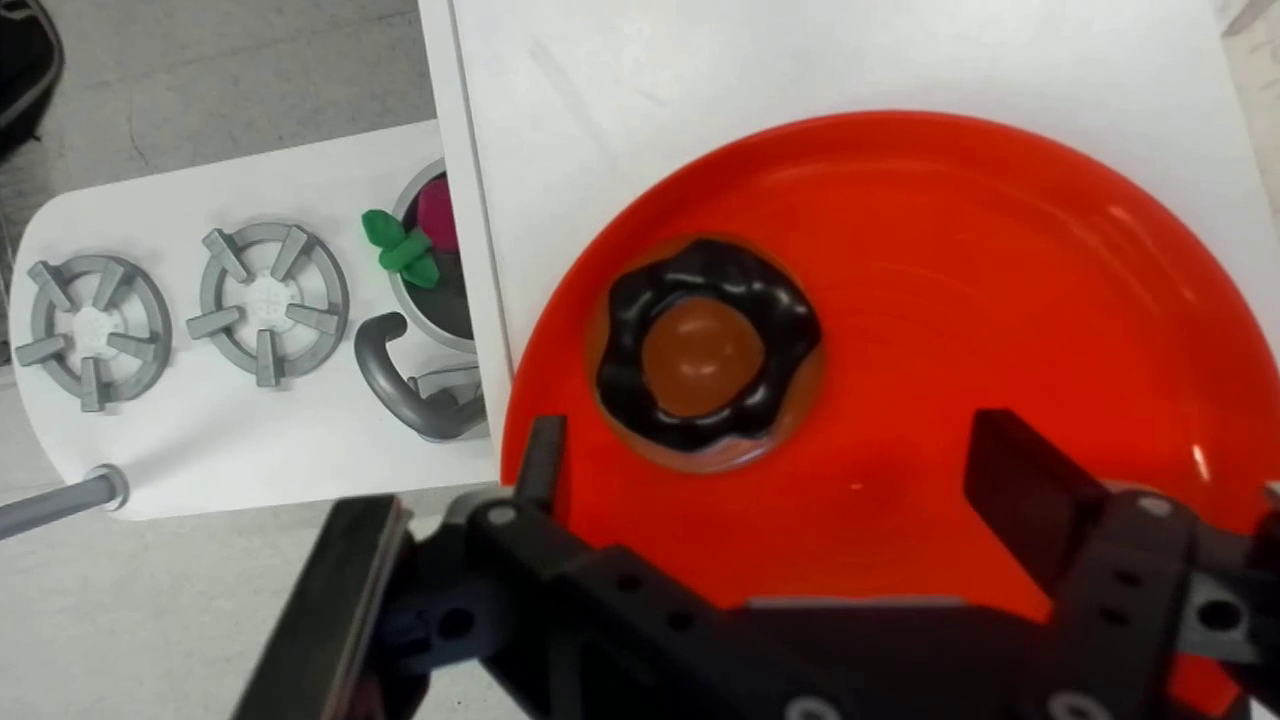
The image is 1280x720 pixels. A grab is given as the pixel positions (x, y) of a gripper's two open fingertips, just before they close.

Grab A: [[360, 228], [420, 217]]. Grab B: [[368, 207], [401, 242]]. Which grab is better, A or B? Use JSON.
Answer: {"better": "A", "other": "slips"}

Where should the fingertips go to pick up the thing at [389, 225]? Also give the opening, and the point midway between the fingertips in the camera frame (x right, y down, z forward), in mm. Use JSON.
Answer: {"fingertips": [[370, 249], [419, 229]], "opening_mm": 45, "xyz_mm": [-201, -99, 605]}

